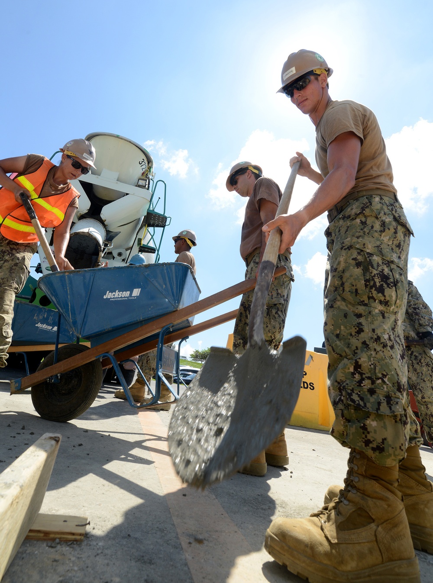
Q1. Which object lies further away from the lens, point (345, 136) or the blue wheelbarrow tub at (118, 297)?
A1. blue wheelbarrow tub at (118, 297)

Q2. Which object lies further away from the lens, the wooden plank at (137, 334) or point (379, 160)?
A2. wooden plank at (137, 334)

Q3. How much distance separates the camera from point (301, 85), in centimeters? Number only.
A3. 154.7

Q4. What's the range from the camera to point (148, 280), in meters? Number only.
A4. 2.159

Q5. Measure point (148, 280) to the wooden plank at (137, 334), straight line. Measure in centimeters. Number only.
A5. 28.2

